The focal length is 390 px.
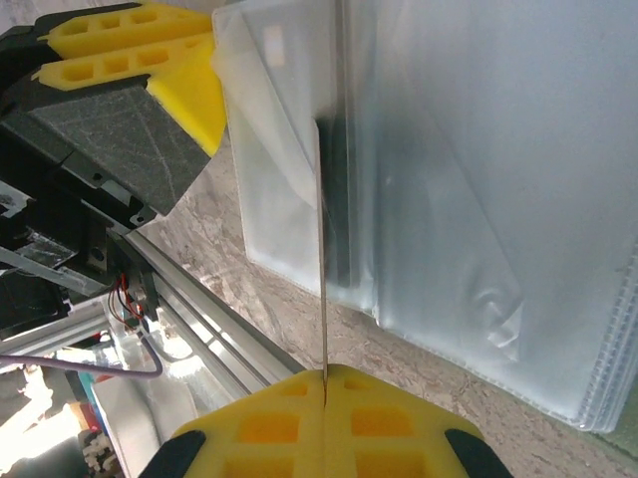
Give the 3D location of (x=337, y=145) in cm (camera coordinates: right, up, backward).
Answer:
(0.5, 2.6, -10.9)

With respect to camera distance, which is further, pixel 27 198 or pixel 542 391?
pixel 27 198

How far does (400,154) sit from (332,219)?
0.031 metres

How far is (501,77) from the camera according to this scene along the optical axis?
0.081 metres

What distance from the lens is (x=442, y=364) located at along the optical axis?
4.75 inches

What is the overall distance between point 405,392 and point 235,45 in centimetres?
11.4

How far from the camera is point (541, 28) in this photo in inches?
2.87

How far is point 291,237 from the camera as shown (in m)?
0.141

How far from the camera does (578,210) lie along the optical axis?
0.256 feet

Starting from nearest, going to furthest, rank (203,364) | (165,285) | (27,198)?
(27,198) < (203,364) < (165,285)

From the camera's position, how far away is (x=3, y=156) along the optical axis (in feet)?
0.393

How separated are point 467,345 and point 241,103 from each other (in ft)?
0.350

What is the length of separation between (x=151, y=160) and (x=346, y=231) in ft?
0.246

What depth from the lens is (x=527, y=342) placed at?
9.5 cm

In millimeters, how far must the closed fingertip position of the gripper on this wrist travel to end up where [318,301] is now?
71

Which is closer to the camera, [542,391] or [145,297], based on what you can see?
[542,391]

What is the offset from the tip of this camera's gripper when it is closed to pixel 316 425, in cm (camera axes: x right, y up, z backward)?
(-0.2, 0.4, 2.9)

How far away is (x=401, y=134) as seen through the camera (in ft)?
0.324

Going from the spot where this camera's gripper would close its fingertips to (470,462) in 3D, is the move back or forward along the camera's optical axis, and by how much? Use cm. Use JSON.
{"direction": "back", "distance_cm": 3.9}

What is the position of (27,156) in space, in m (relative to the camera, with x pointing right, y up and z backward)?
(-0.097, 0.027, -0.127)

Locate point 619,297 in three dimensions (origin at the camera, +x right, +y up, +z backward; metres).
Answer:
(0.060, -0.012, -0.077)

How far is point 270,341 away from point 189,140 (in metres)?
0.121

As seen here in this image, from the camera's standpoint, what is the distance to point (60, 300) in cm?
39.7

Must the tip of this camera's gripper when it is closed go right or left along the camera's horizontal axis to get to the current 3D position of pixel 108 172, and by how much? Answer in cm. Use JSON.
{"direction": "left", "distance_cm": 7.5}

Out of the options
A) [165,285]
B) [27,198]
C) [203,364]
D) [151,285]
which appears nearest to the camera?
[27,198]

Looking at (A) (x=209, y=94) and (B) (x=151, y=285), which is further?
(B) (x=151, y=285)

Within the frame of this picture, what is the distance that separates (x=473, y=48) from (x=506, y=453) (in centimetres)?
10.9
